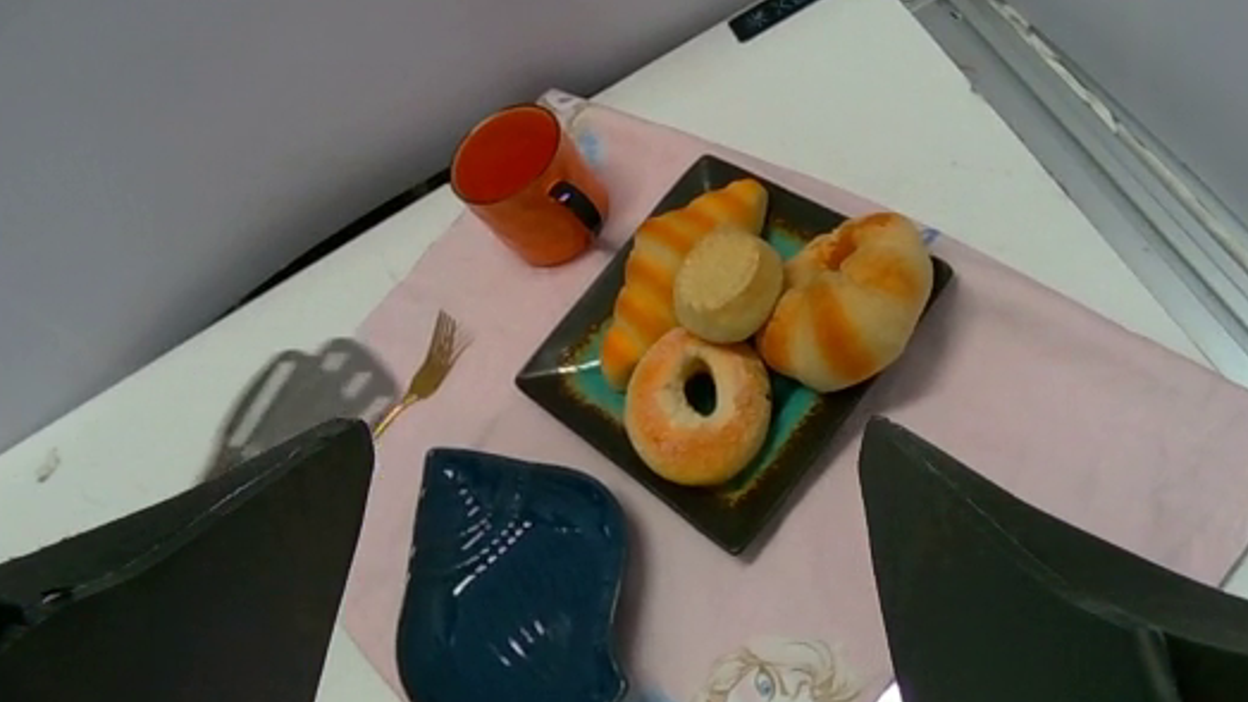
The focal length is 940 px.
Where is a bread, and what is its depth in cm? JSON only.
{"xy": [845, 316], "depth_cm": 48.7}
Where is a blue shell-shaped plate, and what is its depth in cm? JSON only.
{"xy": [511, 672], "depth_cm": 51.5}
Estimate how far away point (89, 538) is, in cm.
9.5
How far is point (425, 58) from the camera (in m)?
0.723
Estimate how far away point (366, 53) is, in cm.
70.5
